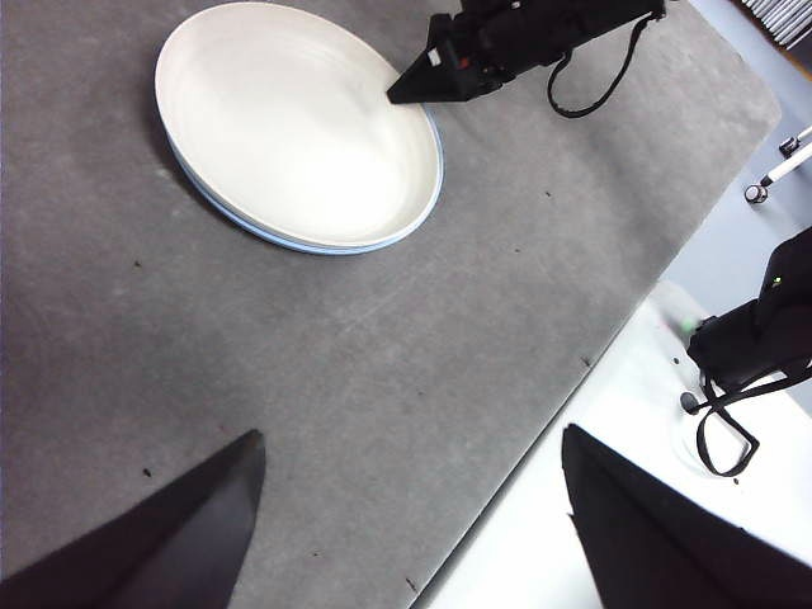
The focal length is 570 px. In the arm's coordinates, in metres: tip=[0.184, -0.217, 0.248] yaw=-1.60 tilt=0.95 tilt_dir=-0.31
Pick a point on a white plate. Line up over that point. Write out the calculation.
White plate: pixel (283, 123)
Where the gripper would land: (260, 570)
Error right in the picture ~ -0.027 m (as if seen from straight overhead; perspective puts the point's pixel right of the landing spot)
Error up in the picture ~ 0.300 m
Picture right, in the arm's axes = (cos(yaw), sin(yaw)) = (cos(-1.60), sin(-1.60)) = (-0.029, -1.000)
Picture up, in the arm's axes = (-sin(yaw), cos(yaw)) = (1.000, -0.029)
Move = error right * picture right + error up * picture up = -0.027 * (-0.029, -1.000) + 0.300 * (1.000, -0.029) = (0.301, 0.018) m
New position = tip + move = (0.184, -0.217) + (0.301, 0.018) = (0.485, -0.199) m
Length of the move = sqrt(0.301**2 + 0.018**2) = 0.302 m
Lined up already (within 0.02 m)? 0.302 >= 0.02, so no
